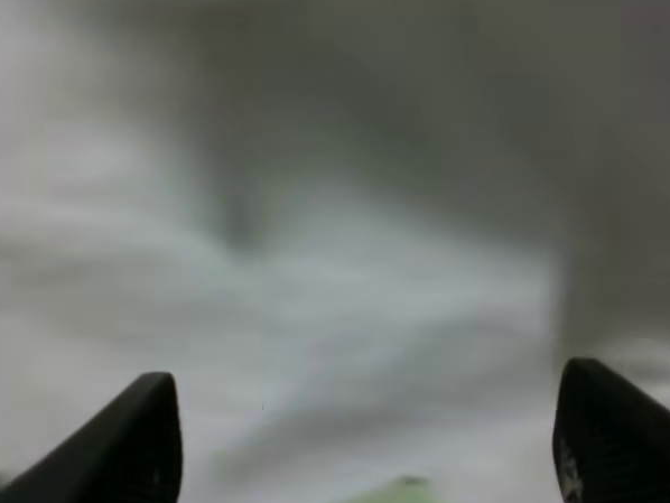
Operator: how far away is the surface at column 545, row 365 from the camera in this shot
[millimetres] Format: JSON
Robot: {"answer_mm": 181}
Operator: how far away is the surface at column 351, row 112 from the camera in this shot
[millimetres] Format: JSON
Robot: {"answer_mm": 148}
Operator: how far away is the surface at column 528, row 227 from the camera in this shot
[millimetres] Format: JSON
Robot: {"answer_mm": 163}
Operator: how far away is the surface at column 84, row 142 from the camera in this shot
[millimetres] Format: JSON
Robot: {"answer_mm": 155}
